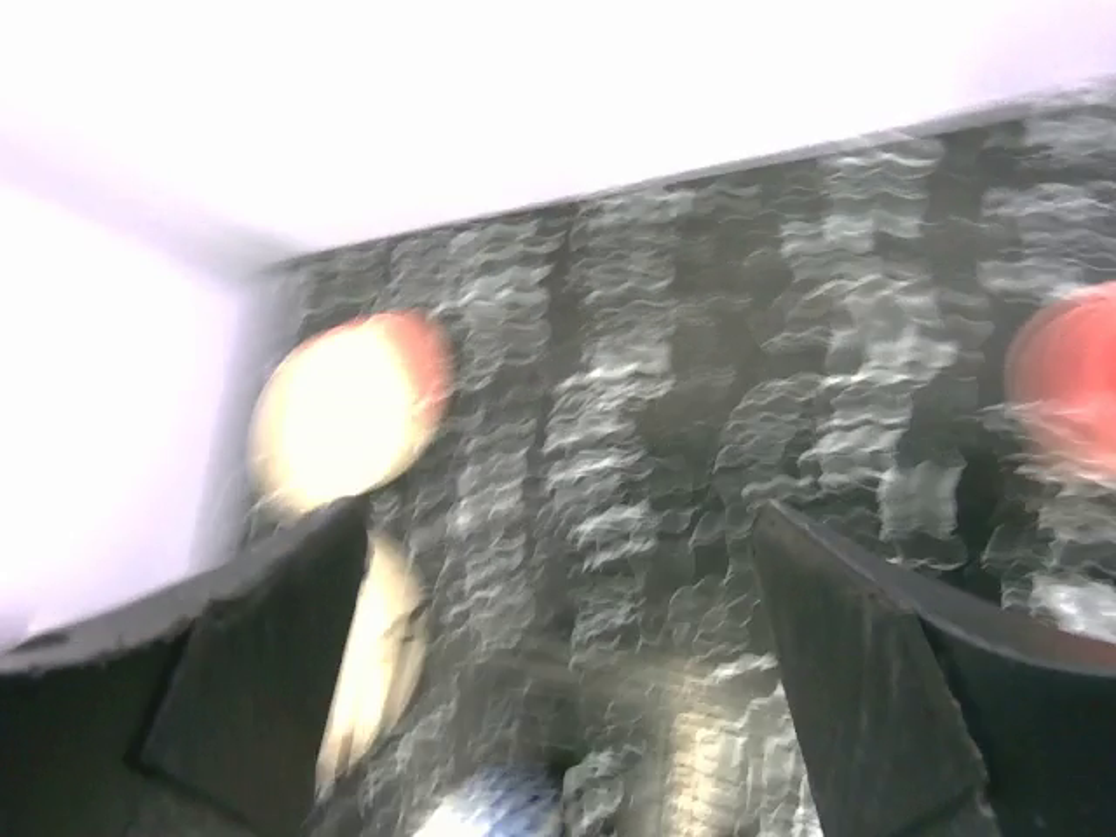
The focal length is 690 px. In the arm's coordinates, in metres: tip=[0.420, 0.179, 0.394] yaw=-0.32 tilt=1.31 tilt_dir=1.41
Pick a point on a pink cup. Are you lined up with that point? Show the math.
Pink cup: pixel (1069, 375)
Going straight down, the gripper lands at: (860, 640)
Error right in the picture ≈ 0.153 m
Error up in the picture ≈ 0.155 m
Picture right, in the arm's axes = (cos(yaw), sin(yaw)) = (cos(-0.32), sin(-0.32)) = (0.949, -0.315)
Picture up, in the arm's axes = (-sin(yaw), cos(yaw)) = (0.315, 0.949)
Move = error right × picture right + error up × picture up = 0.153 × (0.949, -0.315) + 0.155 × (0.315, 0.949) = (0.194, 0.099) m
Goal = tip + move = (0.420, 0.179) + (0.194, 0.099) = (0.614, 0.278) m
Length of the move = √(0.194² + 0.099²) = 0.218 m
Lined up (within 0.02 m)? 0.218 ≥ 0.02, so no
